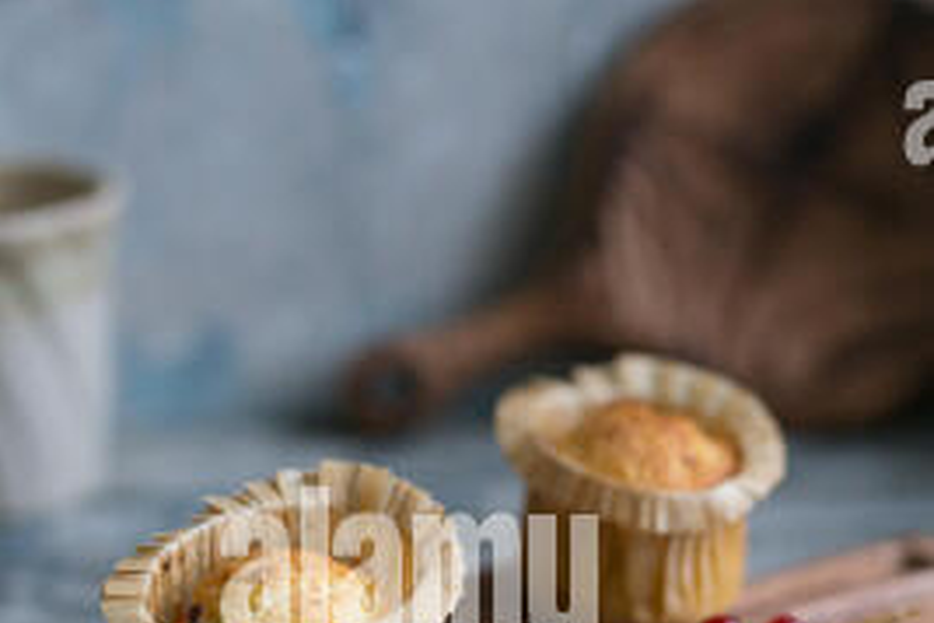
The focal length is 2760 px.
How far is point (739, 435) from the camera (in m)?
0.652
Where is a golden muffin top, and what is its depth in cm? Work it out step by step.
Position in the image: (278, 600)
Endpoints: (183, 610), (372, 593)
Apparent span = sqrt((372 - 183)^2 + (610 - 593)^2) = 190 px
Real span: about 3.9 cm
Distance = focal length * real span / apparent span = 2760 * 3.9 / 190 = 56.7 cm
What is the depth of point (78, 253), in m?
0.758
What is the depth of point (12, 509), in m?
0.794
